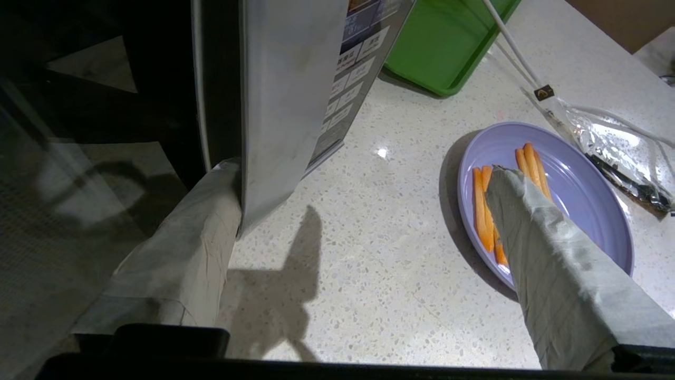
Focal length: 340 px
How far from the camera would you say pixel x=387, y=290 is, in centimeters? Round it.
About 25 cm.

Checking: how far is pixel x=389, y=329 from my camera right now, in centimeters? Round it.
Approximately 24 cm.

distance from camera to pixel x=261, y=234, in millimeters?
Roughly 244 mm from the viewpoint.

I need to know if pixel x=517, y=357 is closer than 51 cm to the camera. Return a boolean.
true

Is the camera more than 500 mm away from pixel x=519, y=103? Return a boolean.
false

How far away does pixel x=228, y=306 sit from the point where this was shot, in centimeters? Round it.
It's 22 cm away.

